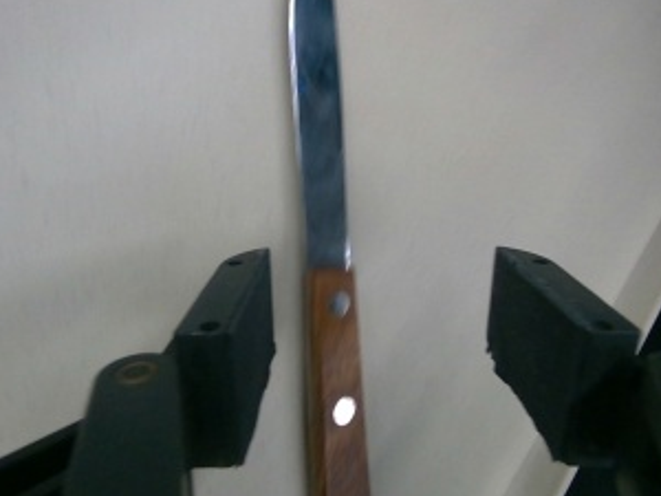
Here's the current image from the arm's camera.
- Next, the distance between the spot at pixel (536, 455) and the knife @ (338, 408).
- 87 mm
- Is the distance from the camera to the spot at pixel (12, 78) smaller than the distance from the camera to the spot at pixel (536, 455)? True or false?
- true
- Which one is closer to the lens, the spot at pixel (527, 309) or the spot at pixel (351, 344), in this image?
- the spot at pixel (527, 309)
- what is distance of the spot at pixel (221, 131) to the camera
- 136 mm
- Between the spot at pixel (221, 131) and the spot at pixel (12, 78), how far is it?
- 50 mm
- Please tell me the depth of the spot at pixel (309, 298) as seen from the camera.
- 139 mm
